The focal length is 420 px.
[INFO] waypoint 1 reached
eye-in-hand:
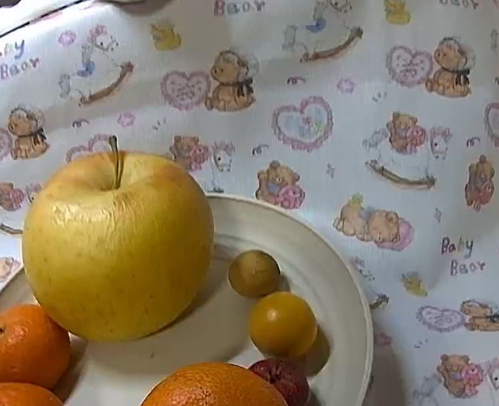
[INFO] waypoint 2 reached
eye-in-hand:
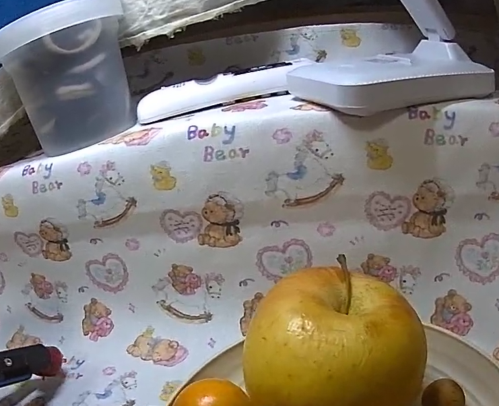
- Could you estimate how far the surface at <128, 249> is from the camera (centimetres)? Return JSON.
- {"result_cm": 28.4}
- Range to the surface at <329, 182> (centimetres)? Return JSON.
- {"result_cm": 24.6}
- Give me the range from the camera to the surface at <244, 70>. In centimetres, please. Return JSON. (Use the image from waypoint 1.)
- {"result_cm": 23.3}
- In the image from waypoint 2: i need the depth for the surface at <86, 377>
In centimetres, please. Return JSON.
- {"result_cm": 26.0}
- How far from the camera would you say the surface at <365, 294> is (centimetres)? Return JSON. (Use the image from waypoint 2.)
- {"result_cm": 18.3}
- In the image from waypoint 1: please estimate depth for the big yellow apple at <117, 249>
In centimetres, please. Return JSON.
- {"result_cm": 14.6}
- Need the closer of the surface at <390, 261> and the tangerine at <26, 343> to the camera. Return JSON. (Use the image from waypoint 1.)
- {"result": "tangerine at <26, 343>"}
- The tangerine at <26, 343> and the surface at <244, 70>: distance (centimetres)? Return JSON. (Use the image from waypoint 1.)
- {"result_cm": 18.4}
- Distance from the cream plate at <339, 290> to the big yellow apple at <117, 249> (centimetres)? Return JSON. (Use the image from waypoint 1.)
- {"result_cm": 9.6}
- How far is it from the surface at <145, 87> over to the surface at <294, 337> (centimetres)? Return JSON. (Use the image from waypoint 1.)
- {"result_cm": 16.4}
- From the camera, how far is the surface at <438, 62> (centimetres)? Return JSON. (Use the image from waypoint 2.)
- {"result_cm": 24.1}
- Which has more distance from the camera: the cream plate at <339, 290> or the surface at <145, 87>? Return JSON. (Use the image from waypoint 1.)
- {"result": "surface at <145, 87>"}
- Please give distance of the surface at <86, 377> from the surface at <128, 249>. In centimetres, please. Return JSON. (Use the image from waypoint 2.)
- {"result_cm": 9.8}
